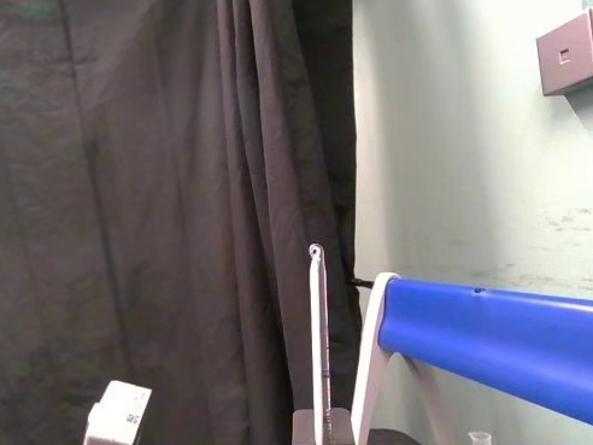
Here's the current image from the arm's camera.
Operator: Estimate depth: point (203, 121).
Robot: 113.9 cm
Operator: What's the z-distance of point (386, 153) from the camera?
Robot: 120.2 cm
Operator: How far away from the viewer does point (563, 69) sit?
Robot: 66.8 cm
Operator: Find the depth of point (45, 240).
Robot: 109.1 cm
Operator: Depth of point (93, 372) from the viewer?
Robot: 109.2 cm
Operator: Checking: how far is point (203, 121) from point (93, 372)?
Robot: 64.7 cm
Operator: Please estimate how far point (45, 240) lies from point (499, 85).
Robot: 100.7 cm
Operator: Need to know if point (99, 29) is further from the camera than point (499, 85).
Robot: yes
